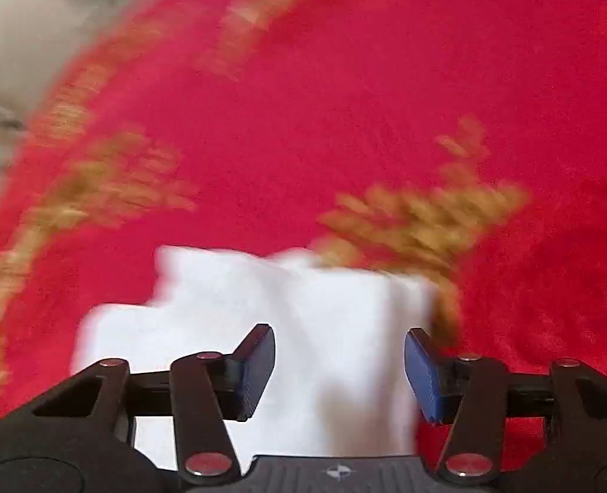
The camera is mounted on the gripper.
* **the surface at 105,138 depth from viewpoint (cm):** 68
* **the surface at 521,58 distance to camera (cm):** 30
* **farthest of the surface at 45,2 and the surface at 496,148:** surface at 45,2
